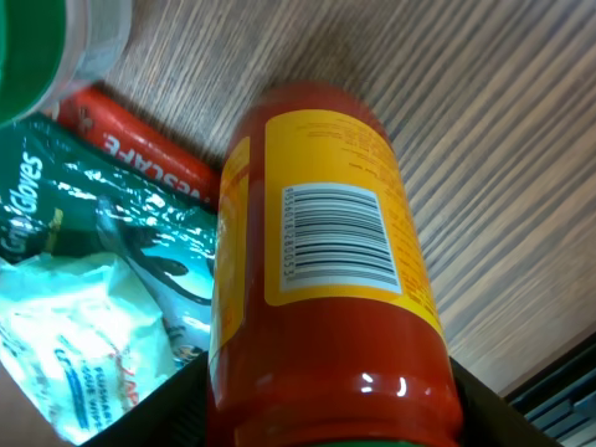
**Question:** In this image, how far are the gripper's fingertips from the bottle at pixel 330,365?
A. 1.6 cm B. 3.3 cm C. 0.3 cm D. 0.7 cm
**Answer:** B.

